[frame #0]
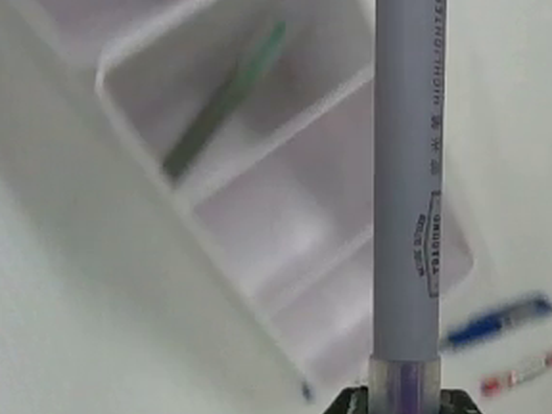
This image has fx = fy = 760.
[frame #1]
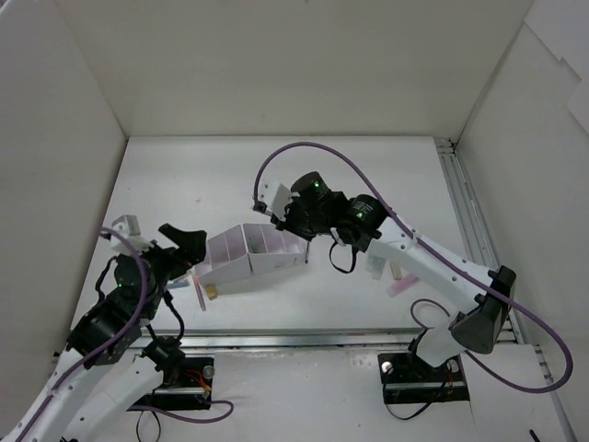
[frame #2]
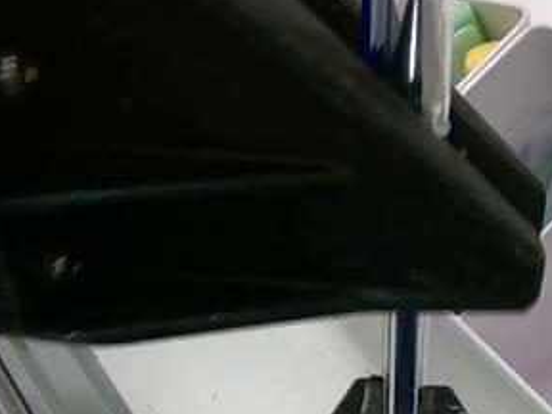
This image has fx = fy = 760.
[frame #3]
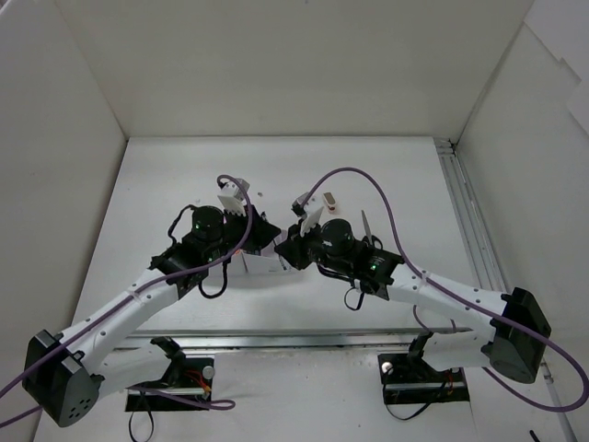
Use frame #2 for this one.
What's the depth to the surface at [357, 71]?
Around 4.1 inches.
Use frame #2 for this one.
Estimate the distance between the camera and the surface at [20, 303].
Around 4.4 inches.
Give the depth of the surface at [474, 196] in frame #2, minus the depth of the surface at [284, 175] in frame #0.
-10.9 inches.
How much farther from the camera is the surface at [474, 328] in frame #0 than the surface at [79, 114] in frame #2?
11.5 inches.
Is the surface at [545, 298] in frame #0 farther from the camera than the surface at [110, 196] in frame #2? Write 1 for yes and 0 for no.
1
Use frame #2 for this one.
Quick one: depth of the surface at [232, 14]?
Around 3.7 inches.
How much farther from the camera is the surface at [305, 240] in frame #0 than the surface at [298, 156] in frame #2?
11.1 inches.
